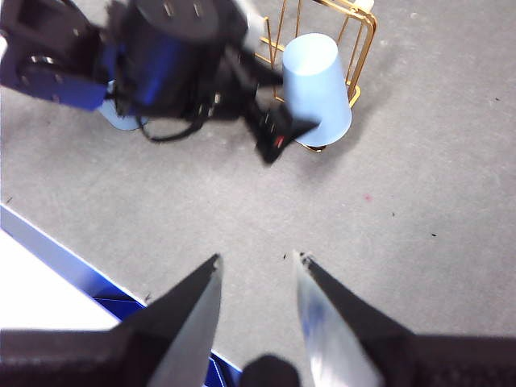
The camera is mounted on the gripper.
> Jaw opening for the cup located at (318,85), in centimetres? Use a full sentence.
To fit around the cup located at (318,85), the fingers should spread 6.9 centimetres.
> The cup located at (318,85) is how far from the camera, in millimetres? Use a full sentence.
The distance from the camera to the cup located at (318,85) is 366 millimetres.
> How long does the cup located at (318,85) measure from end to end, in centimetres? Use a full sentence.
The longest measurement of the cup located at (318,85) is around 13.5 centimetres.
